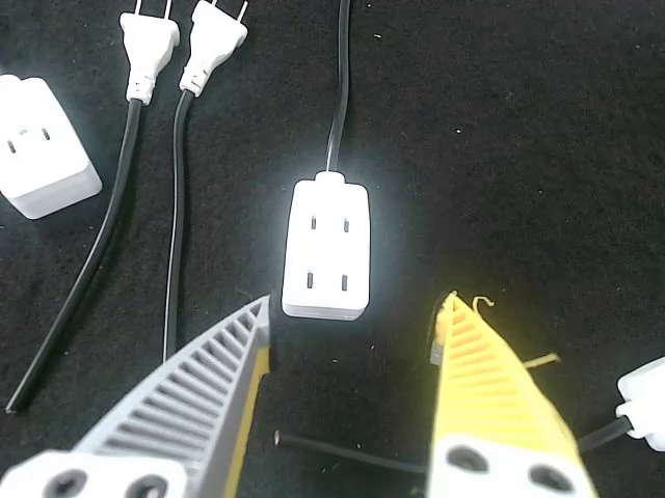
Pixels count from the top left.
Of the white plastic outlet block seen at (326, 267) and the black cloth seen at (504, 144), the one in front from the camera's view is the white plastic outlet block.
